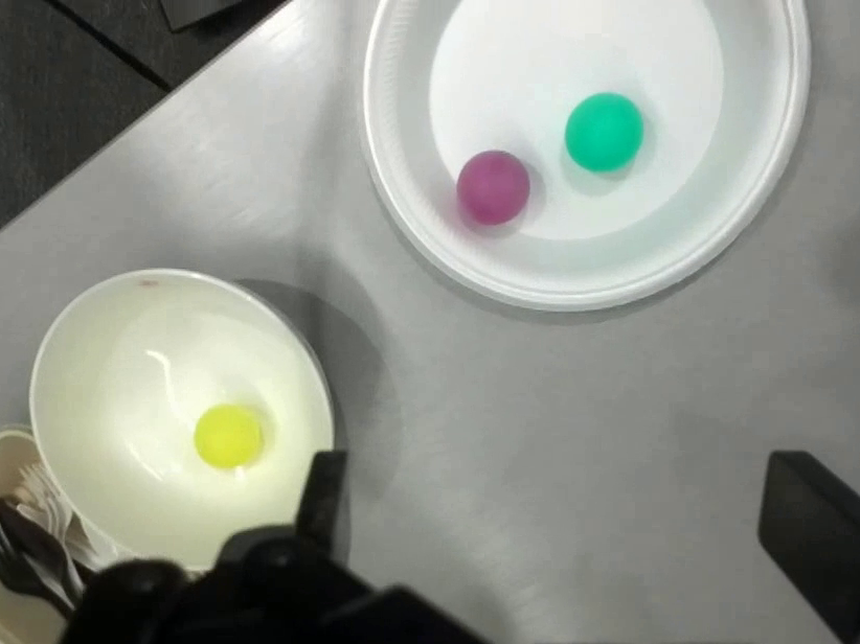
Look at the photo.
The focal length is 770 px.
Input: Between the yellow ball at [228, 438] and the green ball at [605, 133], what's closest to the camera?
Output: The green ball.
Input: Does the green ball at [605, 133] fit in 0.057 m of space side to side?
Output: Yep.
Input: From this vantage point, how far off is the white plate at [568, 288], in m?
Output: 0.430 m.
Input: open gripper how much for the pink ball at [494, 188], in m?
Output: 0.039 m.
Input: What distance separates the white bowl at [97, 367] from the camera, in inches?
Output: 18.1 in.
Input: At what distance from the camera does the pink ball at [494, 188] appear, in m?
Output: 0.407 m.
